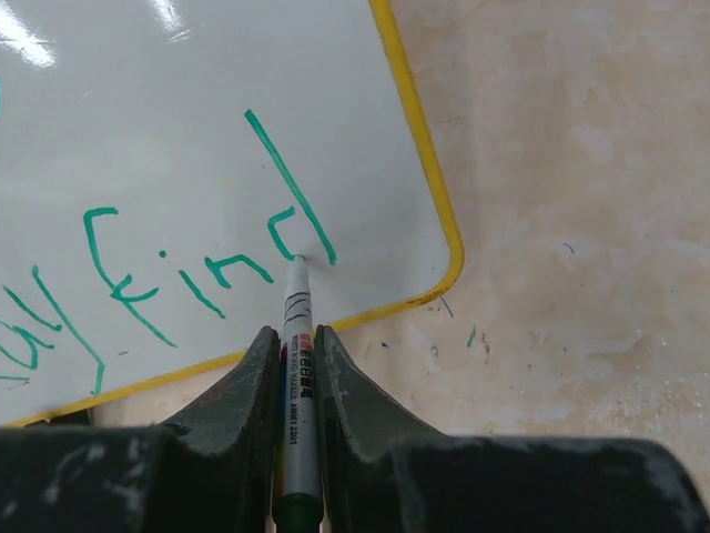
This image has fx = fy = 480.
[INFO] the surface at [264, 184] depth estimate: 18.4 centimetres
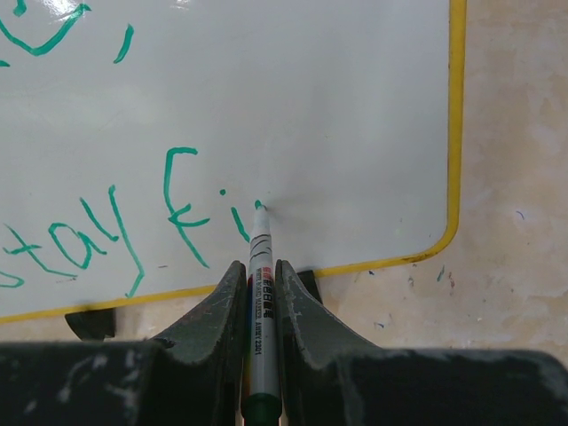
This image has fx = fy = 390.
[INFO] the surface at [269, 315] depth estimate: 11.1 centimetres
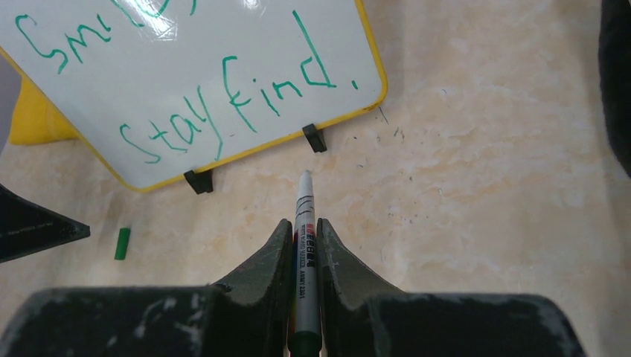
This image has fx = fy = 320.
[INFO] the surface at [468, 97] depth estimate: 32.4 centimetres
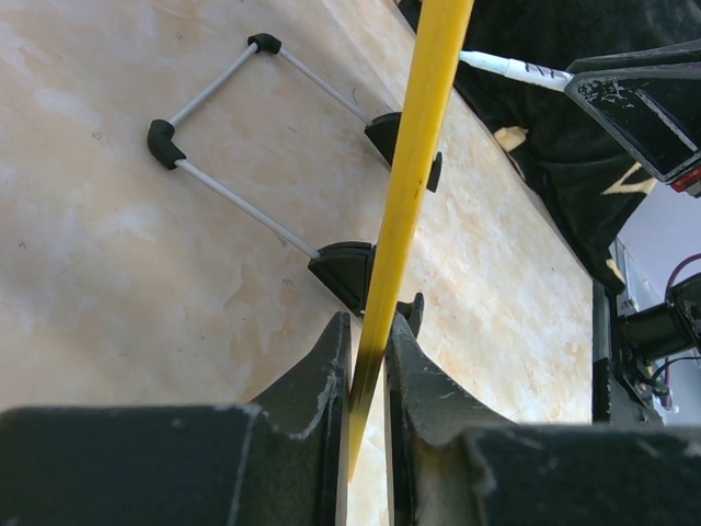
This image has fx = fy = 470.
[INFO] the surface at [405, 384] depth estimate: 9.2 centimetres
